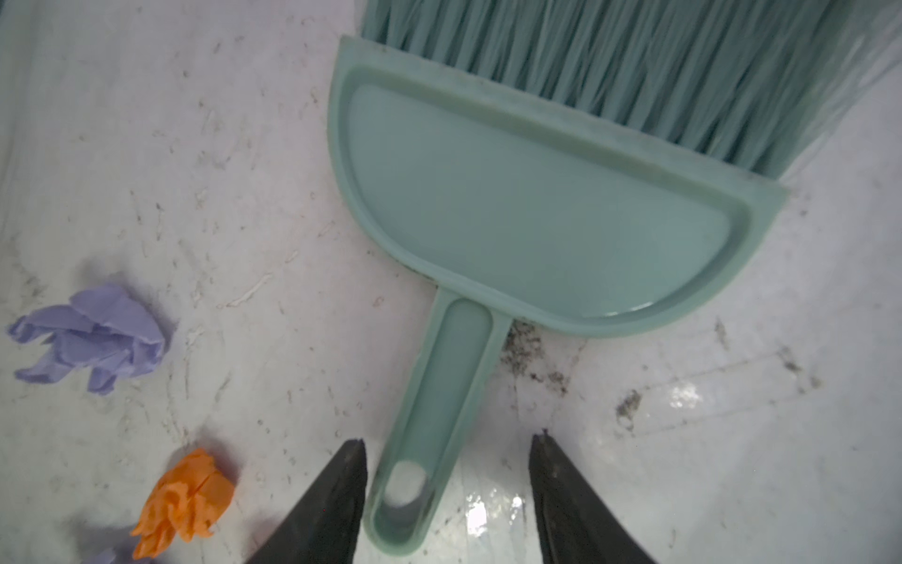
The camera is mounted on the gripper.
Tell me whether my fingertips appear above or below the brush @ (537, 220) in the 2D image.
In the 2D image, the fingertips are below the brush @ (537, 220).
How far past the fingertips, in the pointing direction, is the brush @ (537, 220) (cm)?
Around 2.3 cm to go.
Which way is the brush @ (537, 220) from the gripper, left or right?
For the brush @ (537, 220), it's right.
